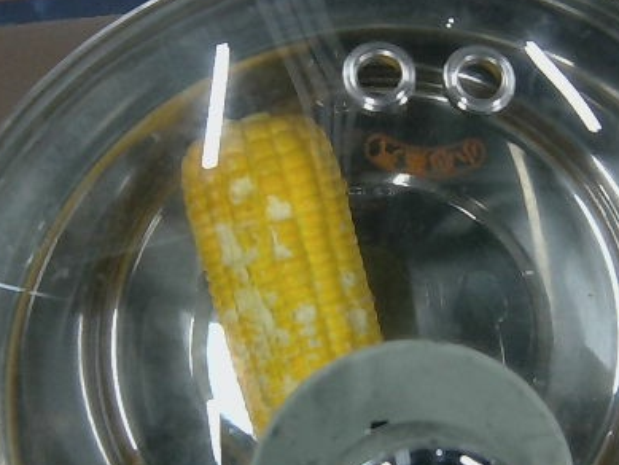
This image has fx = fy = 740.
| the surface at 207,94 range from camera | 20.0 cm |
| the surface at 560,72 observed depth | 19.5 cm |
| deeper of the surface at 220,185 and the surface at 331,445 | the surface at 220,185 |
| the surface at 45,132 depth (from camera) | 18.3 cm |
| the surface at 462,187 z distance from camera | 26.3 cm |
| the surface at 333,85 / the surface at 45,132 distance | 7.9 cm |
